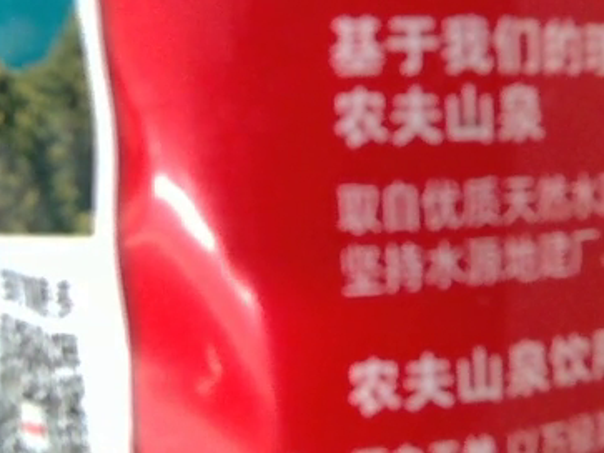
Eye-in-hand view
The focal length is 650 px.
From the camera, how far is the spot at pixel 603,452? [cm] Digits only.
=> 4.8
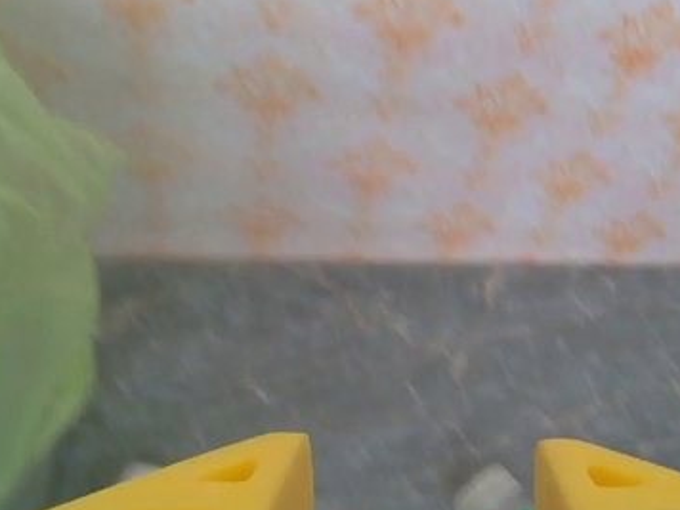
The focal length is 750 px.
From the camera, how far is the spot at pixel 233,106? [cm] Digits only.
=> 44.9
